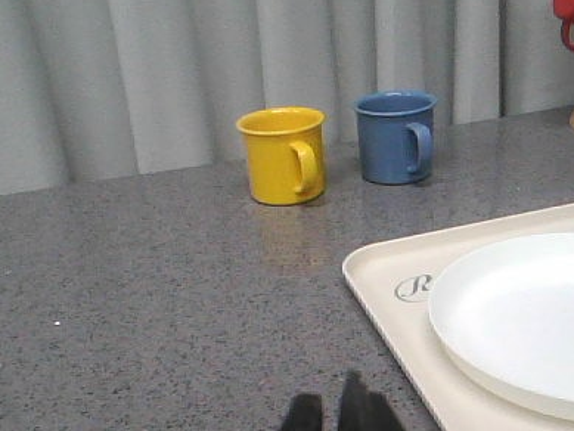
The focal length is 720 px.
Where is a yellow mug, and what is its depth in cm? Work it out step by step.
Location: (285, 135)
Edge pixels: (247, 155), (322, 155)
Span in pixels = 322 - 247 = 75 px
Physical span: about 6.6 cm
Depth = focal length * physical span / span in pixels = 720 * 6.6 / 75 = 63.4 cm
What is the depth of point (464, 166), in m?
0.695
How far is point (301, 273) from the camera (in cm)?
51.6
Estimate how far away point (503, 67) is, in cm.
81.7
